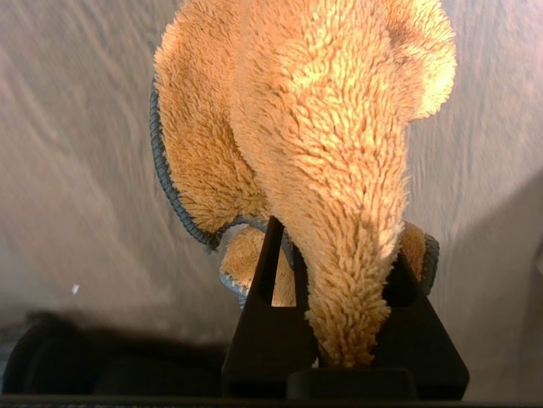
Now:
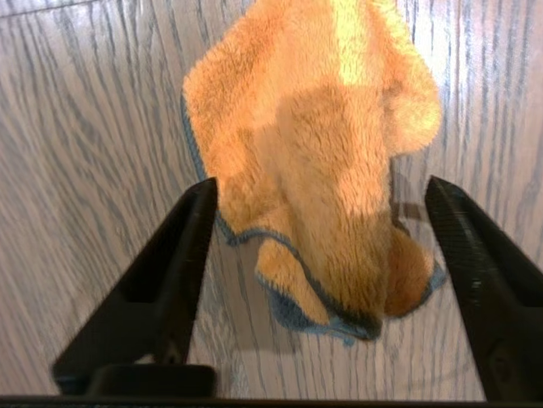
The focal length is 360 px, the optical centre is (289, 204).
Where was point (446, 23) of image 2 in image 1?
out of view
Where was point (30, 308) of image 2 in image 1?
[49, 96]
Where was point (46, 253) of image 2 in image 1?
[53, 49]
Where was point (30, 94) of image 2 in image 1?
out of view
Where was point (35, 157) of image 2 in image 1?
out of view
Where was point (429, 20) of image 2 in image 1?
out of view
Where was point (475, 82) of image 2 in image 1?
out of view
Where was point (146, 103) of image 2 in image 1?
out of view
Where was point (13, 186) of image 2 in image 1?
out of view
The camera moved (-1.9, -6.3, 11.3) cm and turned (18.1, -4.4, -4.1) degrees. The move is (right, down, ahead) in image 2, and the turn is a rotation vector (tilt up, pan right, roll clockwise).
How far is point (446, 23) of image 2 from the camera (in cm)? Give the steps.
Same point in image 1: out of view, so can't triangulate
Estimated depth ~ 14.7 cm
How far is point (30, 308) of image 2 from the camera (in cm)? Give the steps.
Same point in image 1: (49, 96)
Lens distortion: small
Corrected for the turn = (49, 96) rotated by (-18.1, 4.4, 4.1) degrees = (101, 201)
Shift in y = 201 - 308 = -107 px
Pixels from centre = 201 - 204 = -3 px
Depth = (focal length * move down - pixels from centre * move ahead) / shift = (360 * (-6.3) - (-3) * 11.3) / (-107) = (-2268 - (-33.9)) / (-107) = -2234.1 / (-107) = 20.9 cm
